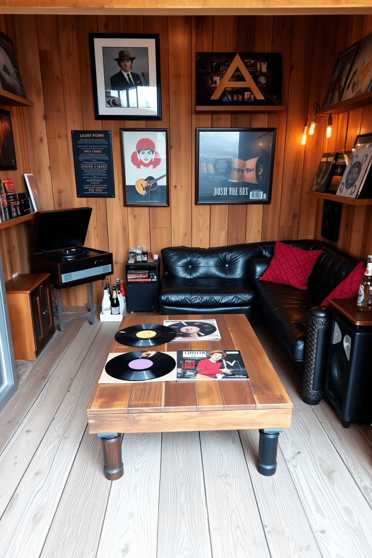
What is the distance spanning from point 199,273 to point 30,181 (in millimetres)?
1843

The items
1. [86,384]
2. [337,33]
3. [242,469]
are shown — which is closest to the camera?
[242,469]

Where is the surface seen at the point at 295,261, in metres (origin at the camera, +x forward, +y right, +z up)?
(3.64, 1.00, 0.16)

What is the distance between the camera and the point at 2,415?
8.05ft

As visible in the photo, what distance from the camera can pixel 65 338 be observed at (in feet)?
11.7

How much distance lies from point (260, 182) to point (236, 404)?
282 cm

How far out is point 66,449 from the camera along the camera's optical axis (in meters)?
2.17

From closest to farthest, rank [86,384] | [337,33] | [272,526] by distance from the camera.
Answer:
[272,526]
[86,384]
[337,33]

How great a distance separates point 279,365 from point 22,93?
3232 mm

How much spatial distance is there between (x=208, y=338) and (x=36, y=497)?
3.94ft

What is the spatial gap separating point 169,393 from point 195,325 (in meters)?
0.82

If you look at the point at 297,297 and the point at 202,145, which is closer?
the point at 297,297

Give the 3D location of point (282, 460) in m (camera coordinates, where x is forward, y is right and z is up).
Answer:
(2.08, 0.50, -0.95)

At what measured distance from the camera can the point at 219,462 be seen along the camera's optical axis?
6.78 feet

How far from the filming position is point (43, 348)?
11.1ft

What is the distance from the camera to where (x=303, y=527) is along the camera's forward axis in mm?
1685

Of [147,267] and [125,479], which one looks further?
[147,267]

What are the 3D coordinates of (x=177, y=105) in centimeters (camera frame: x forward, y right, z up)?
(385, -8, 168)

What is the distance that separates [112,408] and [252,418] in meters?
0.63

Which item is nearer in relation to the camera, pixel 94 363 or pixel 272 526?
pixel 272 526

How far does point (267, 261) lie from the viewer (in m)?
3.84

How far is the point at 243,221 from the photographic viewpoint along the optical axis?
4191 mm

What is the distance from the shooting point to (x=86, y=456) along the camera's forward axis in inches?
83.2
